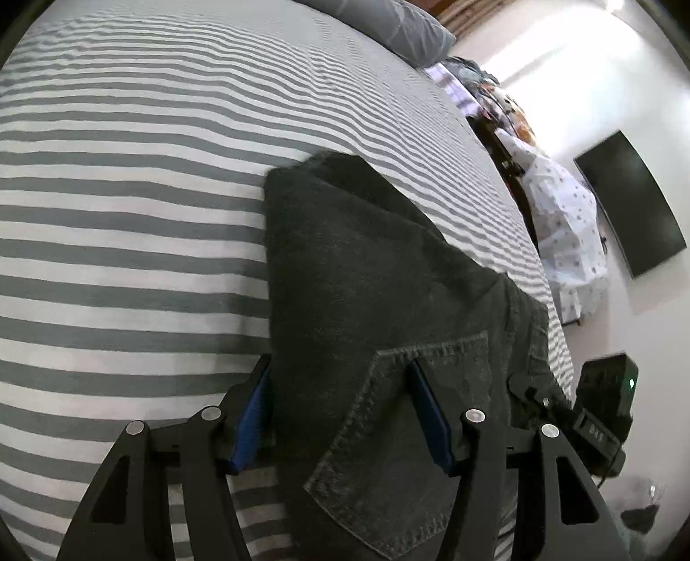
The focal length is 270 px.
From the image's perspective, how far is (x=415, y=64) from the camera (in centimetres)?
71.4

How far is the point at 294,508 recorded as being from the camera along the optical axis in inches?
3.05

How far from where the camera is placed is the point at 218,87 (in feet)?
0.483

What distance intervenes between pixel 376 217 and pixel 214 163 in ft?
0.302

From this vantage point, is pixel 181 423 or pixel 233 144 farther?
pixel 233 144

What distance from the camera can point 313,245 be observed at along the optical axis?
0.112 m

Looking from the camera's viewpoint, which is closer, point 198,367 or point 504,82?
point 198,367

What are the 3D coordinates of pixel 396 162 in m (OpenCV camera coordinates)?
(0.051, -0.115, 0.246)

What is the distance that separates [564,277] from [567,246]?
176 mm

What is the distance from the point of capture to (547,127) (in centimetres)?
150.7

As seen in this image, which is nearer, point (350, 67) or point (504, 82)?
point (350, 67)

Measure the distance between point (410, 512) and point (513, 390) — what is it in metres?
0.146

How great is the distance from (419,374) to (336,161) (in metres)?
0.134

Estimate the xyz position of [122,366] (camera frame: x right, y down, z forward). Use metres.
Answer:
(-0.077, 0.029, 0.068)

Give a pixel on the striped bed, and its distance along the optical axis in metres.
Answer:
(120, 189), 0.086 metres

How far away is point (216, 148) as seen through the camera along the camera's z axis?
5.05 inches

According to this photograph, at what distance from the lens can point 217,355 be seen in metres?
0.090

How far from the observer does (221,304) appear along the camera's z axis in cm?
9.9
